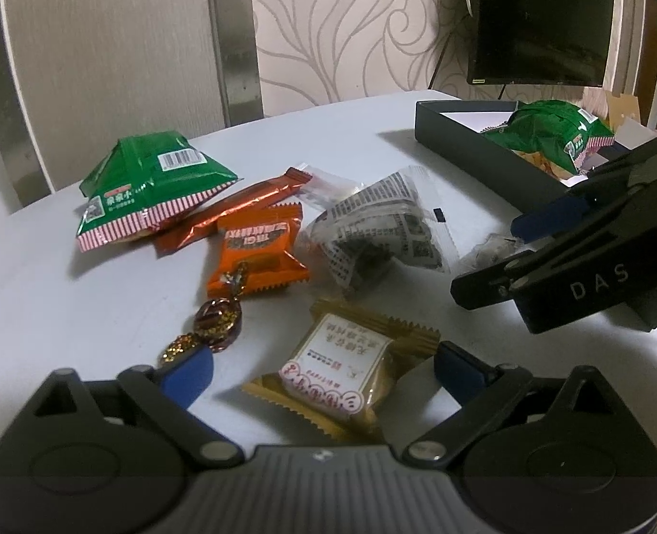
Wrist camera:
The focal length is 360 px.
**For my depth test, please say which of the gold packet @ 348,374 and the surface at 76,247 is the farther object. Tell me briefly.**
The more distant is the surface at 76,247.

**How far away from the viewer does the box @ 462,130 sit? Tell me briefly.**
Maybe 10.9 inches.

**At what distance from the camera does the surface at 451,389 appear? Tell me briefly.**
4.7 inches.

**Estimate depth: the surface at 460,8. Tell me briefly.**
Approximately 22.8 inches.

